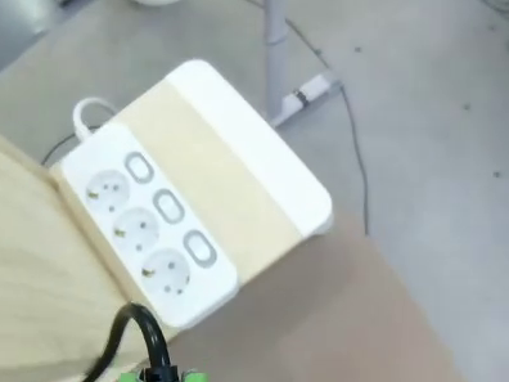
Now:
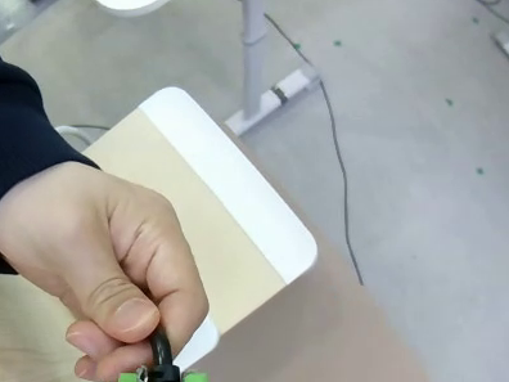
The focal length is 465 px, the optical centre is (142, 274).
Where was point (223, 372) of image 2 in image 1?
[241, 328]
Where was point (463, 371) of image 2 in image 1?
[479, 372]
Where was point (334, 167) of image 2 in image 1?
[354, 169]
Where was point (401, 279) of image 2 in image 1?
[419, 279]
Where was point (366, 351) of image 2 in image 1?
[381, 311]
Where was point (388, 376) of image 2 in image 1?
[402, 335]
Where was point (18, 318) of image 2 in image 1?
[51, 243]
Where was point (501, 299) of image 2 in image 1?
out of view
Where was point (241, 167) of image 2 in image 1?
[259, 131]
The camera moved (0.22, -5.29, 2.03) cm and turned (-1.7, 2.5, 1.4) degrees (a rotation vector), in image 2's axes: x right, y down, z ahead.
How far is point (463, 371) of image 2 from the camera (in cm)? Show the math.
Match in image 1: (479, 372)
Lens distortion: too large to triangulate
Depth: about 110.5 cm
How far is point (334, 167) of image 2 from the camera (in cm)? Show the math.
Match in image 1: (354, 169)
Lens distortion: too large to triangulate
Depth: about 125.6 cm
